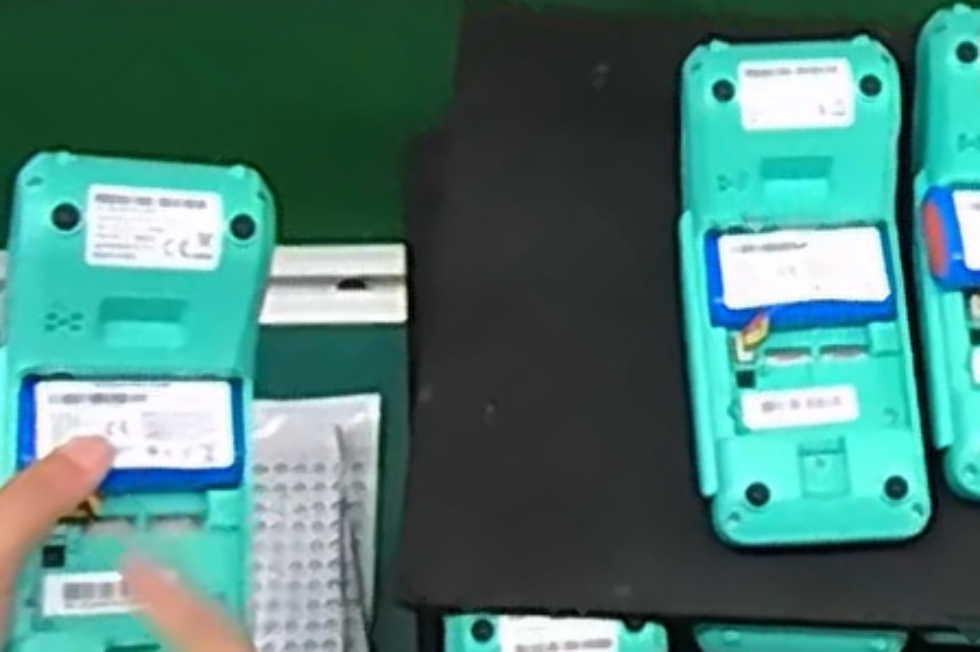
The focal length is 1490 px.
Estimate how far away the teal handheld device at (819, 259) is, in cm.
52.9
